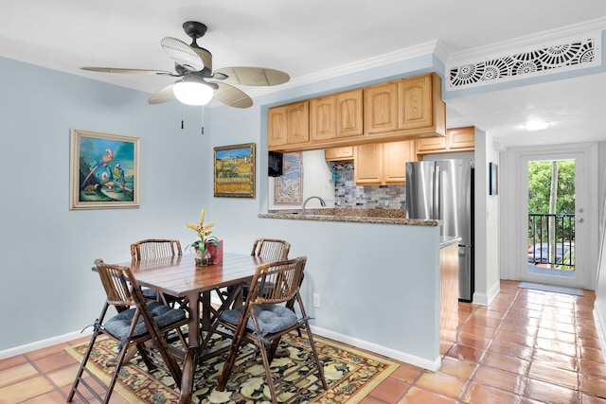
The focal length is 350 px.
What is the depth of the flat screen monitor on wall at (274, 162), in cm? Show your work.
Edges: (275, 151), (275, 177)
Physical size ≈ 28.3 cm
Apparent size = 177 - 151 = 26 px
Depth = focal length × physical size / apparent size = 350 × 28.3 / 26 = 381.0 cm
